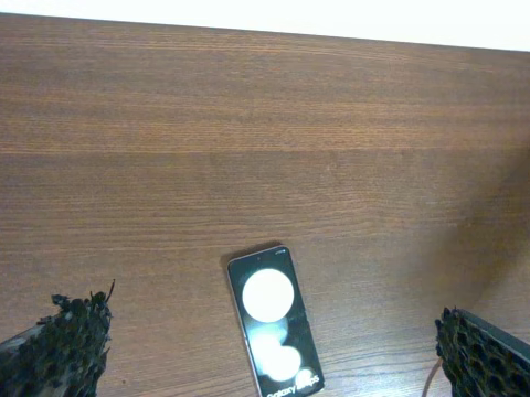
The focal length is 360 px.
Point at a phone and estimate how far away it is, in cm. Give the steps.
Position in the image: (262, 271)
Edge pixels: (244, 333), (306, 317)
Size in the image = sqrt((306 - 244)^2 + (333 - 317)^2) = 64 px
Physical size ≈ 7.0 cm
Distance from the camera = focal length * physical size / size in the image = 360 * 7.0 / 64 = 39.4 cm
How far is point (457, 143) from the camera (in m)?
0.481
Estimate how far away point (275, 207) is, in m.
0.408
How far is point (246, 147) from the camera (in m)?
0.409
